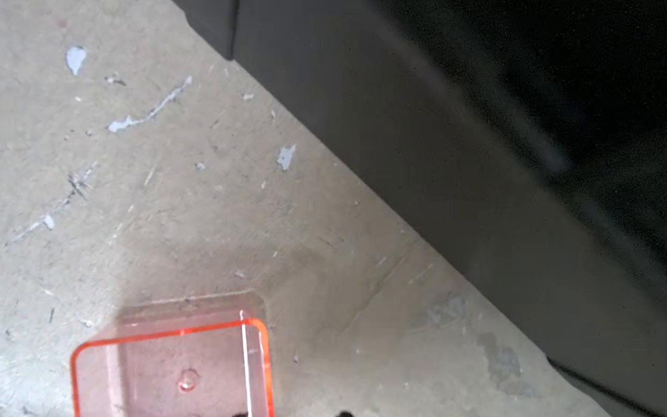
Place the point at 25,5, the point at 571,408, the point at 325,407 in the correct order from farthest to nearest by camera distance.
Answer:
the point at 571,408, the point at 325,407, the point at 25,5

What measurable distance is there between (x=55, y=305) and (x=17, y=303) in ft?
0.04

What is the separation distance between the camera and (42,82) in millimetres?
101

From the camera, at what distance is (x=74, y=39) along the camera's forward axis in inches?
4.10

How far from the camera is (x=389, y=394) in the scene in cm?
14.3

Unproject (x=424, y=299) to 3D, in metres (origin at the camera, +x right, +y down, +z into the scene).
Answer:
(0.036, 0.035, 0.148)

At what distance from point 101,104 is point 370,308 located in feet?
0.38

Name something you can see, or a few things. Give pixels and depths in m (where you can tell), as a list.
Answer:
- pink tray (167,399): 0.114 m
- toolbox (554,133)

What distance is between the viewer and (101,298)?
0.11 meters

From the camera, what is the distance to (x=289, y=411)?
13.0 centimetres

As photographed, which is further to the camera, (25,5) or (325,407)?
(325,407)

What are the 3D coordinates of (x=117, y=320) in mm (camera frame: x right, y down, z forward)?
(-72, 35, 109)

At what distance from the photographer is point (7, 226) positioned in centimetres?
9.8

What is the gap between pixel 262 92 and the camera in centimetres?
12.4

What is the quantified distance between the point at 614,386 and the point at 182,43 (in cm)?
17.7

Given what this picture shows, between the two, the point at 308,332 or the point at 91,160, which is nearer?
the point at 91,160

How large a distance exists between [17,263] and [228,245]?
0.07m

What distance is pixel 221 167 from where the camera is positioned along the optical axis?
12.0 centimetres
